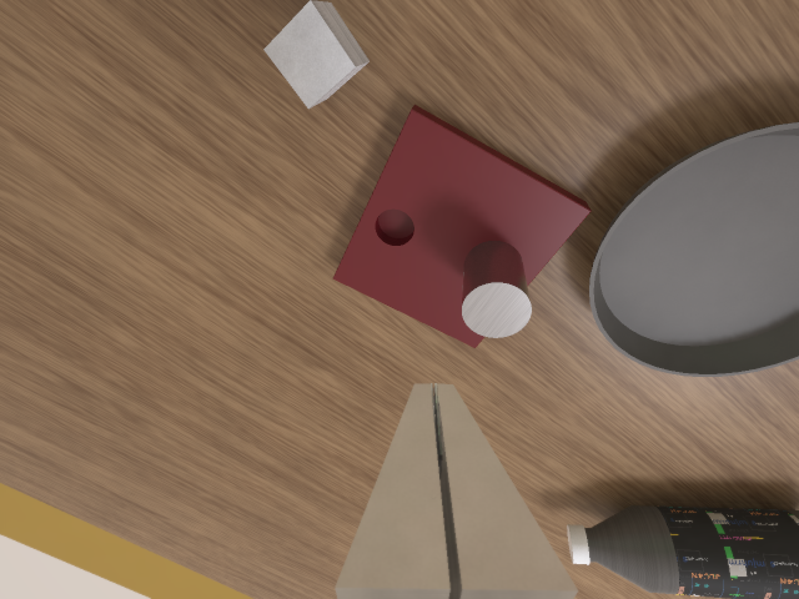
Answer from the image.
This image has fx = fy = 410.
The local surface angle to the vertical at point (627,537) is 10°.
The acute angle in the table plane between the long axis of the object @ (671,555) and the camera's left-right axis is 12°.
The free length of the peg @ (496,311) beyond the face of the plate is 4.5 cm.
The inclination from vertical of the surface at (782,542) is 12°.
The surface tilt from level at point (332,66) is 0°.
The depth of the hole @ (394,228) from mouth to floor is 1.0 cm.
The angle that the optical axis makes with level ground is 55°.
